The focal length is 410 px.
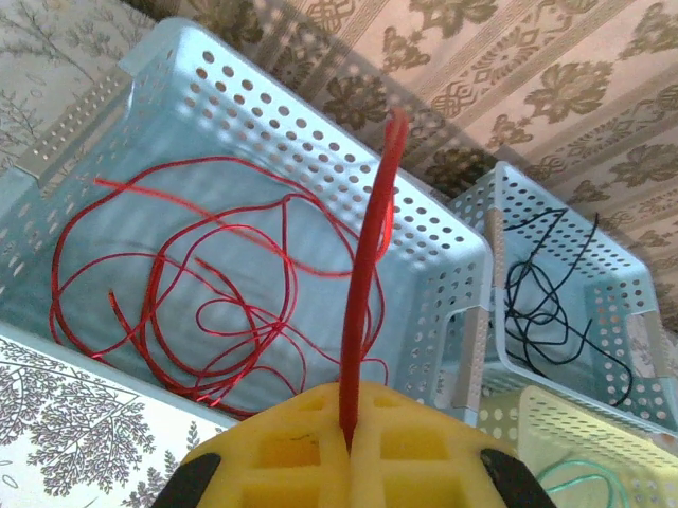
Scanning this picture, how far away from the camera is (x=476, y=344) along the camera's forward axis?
302 mm

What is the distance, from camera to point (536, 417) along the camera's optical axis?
37.7 cm

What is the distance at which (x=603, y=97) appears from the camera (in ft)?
1.206

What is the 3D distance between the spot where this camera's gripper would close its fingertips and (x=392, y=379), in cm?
26.7

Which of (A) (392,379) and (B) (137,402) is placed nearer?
(B) (137,402)

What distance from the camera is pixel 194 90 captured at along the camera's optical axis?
297mm

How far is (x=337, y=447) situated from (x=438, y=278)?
1.057 feet

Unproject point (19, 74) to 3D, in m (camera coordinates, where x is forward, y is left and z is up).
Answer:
(0.271, 0.214, 0.120)

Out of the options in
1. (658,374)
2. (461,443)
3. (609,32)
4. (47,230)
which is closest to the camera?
(461,443)

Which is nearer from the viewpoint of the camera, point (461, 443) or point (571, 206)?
point (461, 443)

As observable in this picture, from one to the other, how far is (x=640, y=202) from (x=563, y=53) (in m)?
0.239

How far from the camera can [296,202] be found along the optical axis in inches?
13.97

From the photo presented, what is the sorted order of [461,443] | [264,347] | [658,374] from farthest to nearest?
[658,374] → [264,347] → [461,443]

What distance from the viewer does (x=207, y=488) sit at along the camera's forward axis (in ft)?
0.184

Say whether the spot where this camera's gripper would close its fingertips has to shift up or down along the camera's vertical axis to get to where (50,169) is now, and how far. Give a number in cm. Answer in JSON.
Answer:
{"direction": "up", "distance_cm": 7.4}

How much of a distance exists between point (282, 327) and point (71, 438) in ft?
0.451

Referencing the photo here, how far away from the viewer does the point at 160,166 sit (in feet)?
0.972

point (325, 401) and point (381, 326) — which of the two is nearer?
point (325, 401)

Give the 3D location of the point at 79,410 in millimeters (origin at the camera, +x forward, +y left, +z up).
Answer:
(231, 149, -88)

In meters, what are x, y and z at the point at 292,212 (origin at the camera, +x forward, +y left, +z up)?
(0.350, 0.042, 0.036)

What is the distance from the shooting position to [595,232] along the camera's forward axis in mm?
478

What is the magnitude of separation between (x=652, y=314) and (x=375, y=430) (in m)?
0.562

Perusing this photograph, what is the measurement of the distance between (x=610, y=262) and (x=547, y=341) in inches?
5.53

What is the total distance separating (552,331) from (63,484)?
1.615 feet

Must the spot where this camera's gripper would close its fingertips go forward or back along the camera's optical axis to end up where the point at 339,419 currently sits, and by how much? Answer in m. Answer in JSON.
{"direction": "back", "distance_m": 0.020}

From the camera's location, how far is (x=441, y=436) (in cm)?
6.9

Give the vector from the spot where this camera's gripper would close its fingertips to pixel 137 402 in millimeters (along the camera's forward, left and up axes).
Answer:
(154, 126, -55)
